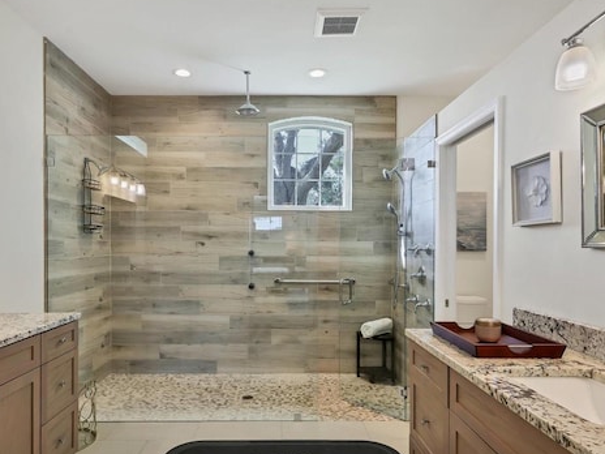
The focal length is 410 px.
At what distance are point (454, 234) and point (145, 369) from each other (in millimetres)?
3151

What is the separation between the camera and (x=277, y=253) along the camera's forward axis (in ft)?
13.2

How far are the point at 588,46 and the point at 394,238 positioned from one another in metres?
2.37

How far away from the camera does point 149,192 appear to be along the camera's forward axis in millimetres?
3985

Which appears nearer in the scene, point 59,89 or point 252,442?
point 252,442

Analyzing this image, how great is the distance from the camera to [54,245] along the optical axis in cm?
300

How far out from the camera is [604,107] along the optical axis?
1.69 meters

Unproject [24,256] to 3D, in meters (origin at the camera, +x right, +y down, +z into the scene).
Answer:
(-1.88, 0.20, 2.64)

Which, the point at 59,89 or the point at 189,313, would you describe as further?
the point at 189,313

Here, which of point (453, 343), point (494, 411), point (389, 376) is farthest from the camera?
point (389, 376)

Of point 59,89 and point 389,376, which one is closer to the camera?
point 59,89

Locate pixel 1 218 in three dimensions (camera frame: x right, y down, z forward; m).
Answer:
(-1.86, -0.05, 2.43)

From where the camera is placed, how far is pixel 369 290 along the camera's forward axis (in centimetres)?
403

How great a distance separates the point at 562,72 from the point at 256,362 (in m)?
3.36

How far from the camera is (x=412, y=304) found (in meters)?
3.61

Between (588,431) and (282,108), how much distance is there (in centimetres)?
373

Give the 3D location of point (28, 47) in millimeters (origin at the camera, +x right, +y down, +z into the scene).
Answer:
(-1871, -1212, 2754)

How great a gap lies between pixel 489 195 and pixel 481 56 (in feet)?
4.54

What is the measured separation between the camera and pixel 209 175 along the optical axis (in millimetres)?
4070

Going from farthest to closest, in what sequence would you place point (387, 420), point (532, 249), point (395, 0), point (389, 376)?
point (389, 376), point (387, 420), point (395, 0), point (532, 249)

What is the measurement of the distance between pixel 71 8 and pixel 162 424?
290 centimetres

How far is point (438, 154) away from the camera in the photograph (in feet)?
11.3

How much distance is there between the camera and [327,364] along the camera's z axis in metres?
3.99
